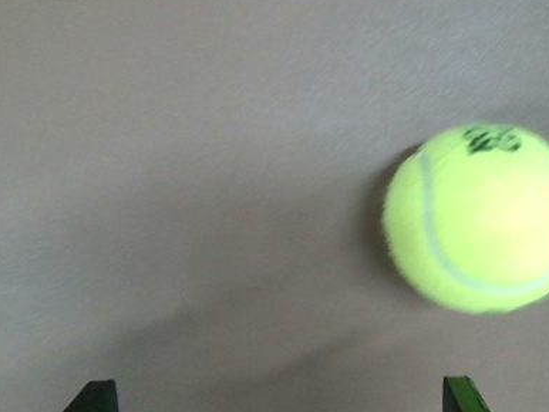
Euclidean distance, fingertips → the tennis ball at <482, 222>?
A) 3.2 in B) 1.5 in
A
